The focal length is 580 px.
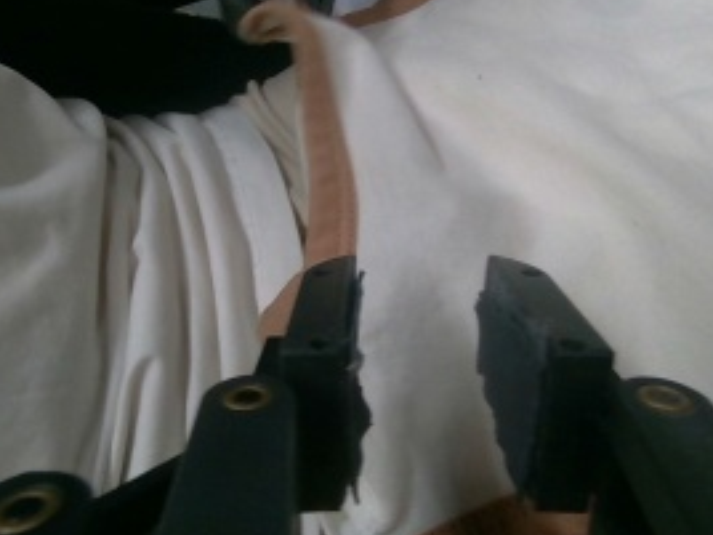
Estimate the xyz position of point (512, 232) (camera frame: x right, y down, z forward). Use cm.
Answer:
(4.1, -0.9, 15.4)

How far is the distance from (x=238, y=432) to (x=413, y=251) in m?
0.094

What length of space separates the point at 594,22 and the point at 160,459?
0.194 meters

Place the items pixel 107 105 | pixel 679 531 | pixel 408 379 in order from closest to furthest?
1. pixel 679 531
2. pixel 408 379
3. pixel 107 105

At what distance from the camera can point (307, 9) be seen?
0.192 meters

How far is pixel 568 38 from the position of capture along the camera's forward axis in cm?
18.9

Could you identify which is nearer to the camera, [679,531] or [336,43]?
[679,531]

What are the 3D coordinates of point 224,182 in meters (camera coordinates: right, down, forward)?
(-0.058, -0.037, 0.257)

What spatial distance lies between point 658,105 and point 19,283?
7.67 inches

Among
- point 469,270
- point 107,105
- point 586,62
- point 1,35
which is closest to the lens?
point 469,270

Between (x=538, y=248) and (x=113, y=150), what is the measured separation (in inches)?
7.83

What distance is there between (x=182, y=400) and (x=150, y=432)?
0.014 m

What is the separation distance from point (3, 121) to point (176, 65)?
0.106m

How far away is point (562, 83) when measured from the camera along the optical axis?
0.179 m

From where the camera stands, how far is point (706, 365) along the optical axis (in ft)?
0.400

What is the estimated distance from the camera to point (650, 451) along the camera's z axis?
0.059m

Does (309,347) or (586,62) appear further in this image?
(586,62)

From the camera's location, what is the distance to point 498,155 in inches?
6.70

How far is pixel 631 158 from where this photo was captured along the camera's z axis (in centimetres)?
15.6

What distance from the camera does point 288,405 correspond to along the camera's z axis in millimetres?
67

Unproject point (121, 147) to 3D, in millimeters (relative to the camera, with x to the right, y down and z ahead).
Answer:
(-108, -55, 267)

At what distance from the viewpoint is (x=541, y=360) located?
7.3 centimetres

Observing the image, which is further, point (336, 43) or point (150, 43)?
point (150, 43)
